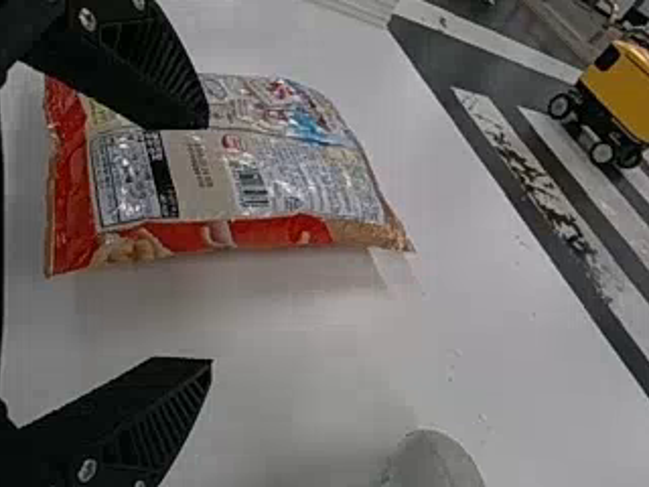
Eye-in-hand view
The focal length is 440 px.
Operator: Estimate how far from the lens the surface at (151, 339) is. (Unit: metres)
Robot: About 0.234 m
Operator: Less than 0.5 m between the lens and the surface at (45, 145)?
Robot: Yes
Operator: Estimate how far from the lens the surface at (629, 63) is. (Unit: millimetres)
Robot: About 2927 mm
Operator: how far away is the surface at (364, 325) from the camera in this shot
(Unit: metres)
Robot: About 0.295 m
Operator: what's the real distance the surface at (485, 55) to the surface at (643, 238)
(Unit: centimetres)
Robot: About 196.7 cm
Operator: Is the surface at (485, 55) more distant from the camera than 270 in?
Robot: No
